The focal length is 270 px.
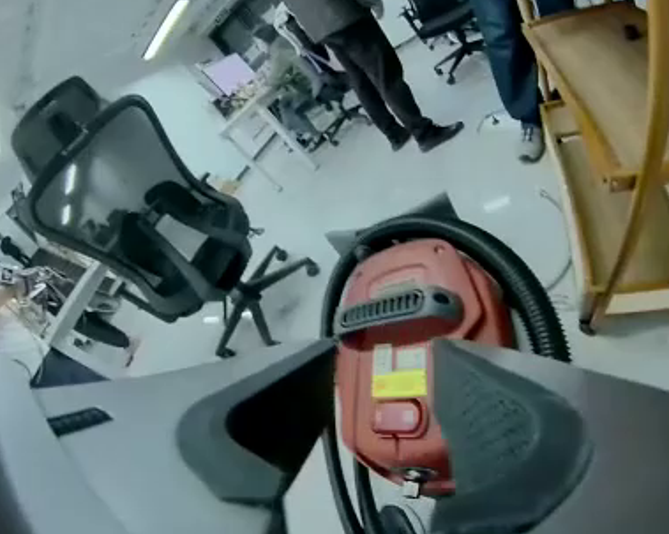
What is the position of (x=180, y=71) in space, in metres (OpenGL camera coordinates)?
(-2.854, 3.207, -3.632)

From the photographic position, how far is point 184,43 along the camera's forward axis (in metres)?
3.590

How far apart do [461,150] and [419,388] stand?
3.892 ft

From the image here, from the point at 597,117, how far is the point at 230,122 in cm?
237.4

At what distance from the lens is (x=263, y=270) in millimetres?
1461

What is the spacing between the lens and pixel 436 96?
156.8 cm

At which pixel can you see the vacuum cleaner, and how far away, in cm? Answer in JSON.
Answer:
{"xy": [403, 335], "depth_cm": 29.7}

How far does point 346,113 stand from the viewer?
2.204m

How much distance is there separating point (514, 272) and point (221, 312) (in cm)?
177.7

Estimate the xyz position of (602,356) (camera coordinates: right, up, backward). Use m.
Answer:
(0.567, -0.237, -0.417)

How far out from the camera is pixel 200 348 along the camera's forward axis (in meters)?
1.671

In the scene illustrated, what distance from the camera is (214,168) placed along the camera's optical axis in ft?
13.850

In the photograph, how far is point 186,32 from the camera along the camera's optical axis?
11.329 feet

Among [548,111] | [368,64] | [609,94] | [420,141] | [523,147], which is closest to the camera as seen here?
[609,94]

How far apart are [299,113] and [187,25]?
3.662 metres

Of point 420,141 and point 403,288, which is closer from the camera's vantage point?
point 403,288

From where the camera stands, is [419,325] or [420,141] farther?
[420,141]

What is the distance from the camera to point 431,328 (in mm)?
278

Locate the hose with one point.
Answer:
(539, 289)
